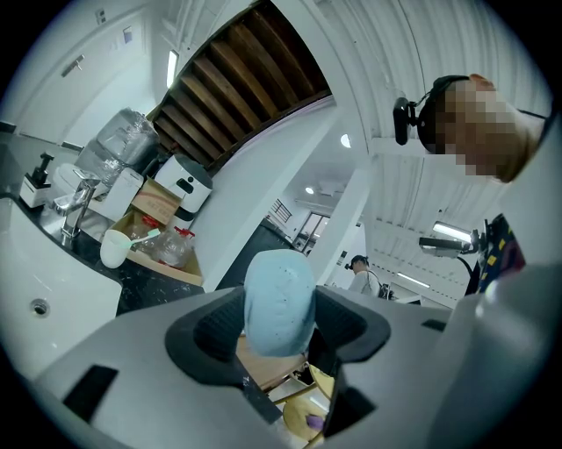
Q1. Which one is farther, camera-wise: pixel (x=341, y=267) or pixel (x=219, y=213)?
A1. Pixel (x=341, y=267)

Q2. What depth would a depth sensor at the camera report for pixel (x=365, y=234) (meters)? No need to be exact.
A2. Approx. 3.0 meters

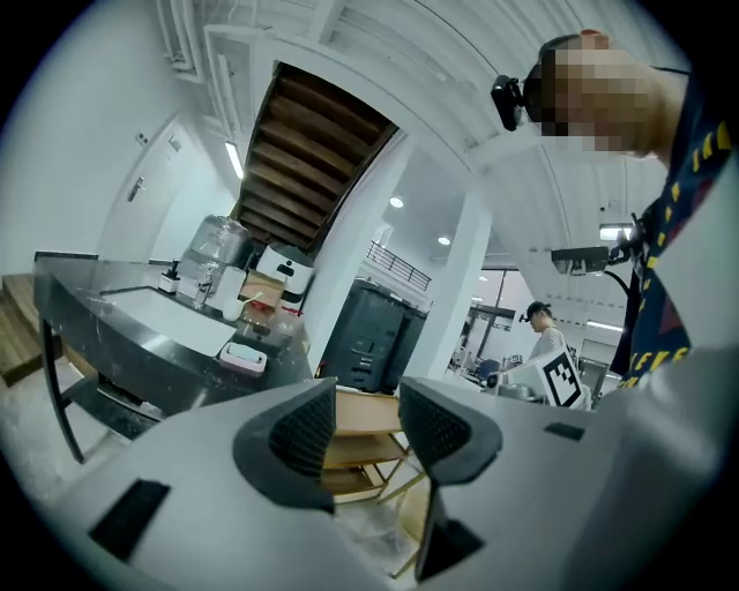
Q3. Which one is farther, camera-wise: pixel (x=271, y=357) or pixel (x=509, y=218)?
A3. Pixel (x=509, y=218)

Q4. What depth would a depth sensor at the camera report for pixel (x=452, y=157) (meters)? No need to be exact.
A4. Approx. 1.2 meters

